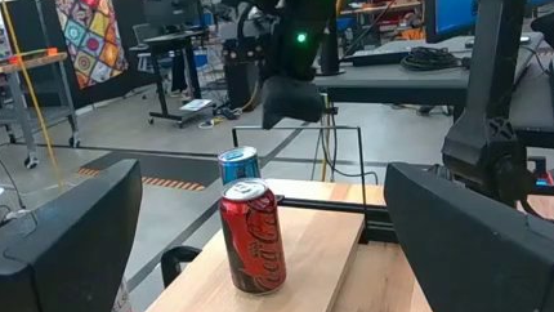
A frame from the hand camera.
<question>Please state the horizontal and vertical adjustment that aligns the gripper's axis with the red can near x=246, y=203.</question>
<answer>Right: 1.0 cm, down: 19.8 cm.</answer>
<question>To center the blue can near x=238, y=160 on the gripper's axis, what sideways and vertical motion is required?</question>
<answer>Right: 0.4 cm, down: 19.4 cm.</answer>
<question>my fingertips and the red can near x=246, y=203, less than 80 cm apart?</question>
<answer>Yes.</answer>
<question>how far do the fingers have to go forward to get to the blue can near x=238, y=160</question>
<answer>Approx. 38.5 cm.</answer>
